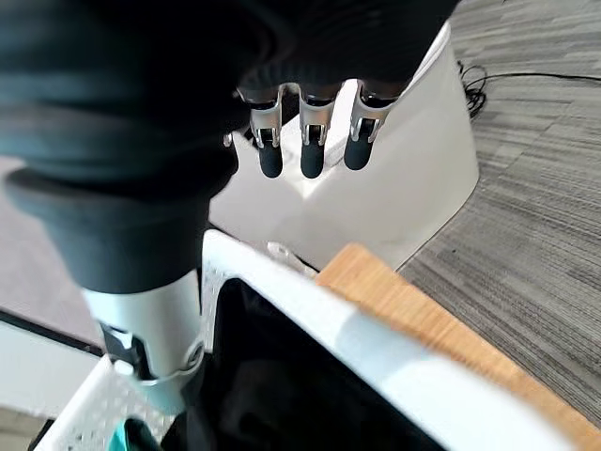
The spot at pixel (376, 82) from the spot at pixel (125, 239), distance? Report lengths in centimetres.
~9 centimetres
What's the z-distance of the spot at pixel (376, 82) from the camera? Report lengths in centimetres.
Close to 10 centimetres.
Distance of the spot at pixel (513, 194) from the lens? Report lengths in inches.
Roughly 28 inches from the viewpoint.
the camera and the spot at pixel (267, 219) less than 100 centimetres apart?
Yes.
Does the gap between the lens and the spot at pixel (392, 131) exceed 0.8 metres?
No.
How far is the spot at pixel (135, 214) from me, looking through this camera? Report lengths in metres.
The camera is 0.06 metres from the spot at pixel (135, 214).
